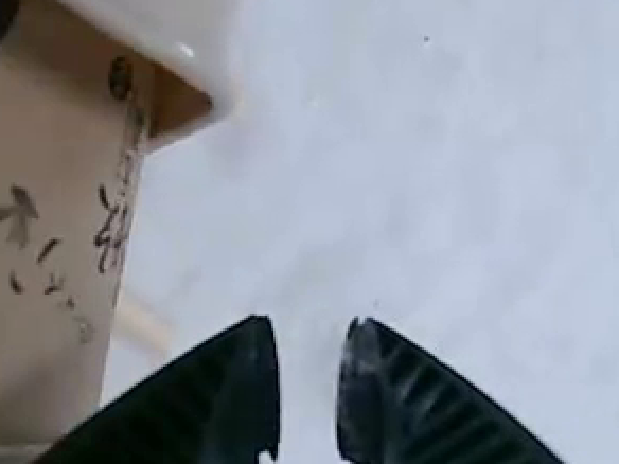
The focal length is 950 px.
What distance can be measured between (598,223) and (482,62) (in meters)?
0.051

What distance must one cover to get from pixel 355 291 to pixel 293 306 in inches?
0.59

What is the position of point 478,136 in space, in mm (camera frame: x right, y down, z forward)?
(41, -23, 229)

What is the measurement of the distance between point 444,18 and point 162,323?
97 mm

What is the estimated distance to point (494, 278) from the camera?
23.0 cm

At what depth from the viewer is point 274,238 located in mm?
213

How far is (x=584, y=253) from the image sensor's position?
0.239 meters

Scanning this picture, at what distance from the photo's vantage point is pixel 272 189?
8.36 inches

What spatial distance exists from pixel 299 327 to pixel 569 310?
7.1cm

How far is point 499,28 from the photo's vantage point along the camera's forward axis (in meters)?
0.231

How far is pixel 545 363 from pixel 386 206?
0.058 metres

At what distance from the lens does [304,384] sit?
0.220 meters

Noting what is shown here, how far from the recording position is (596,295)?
240mm

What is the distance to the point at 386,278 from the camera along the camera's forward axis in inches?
8.70

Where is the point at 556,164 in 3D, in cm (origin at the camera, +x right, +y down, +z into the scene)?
(6.2, -1.7, 23.7)

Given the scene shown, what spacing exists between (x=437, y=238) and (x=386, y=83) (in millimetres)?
38

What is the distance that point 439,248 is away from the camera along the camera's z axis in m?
0.225

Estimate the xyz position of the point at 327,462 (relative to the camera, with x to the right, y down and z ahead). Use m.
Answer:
(0.004, 0.055, 0.226)
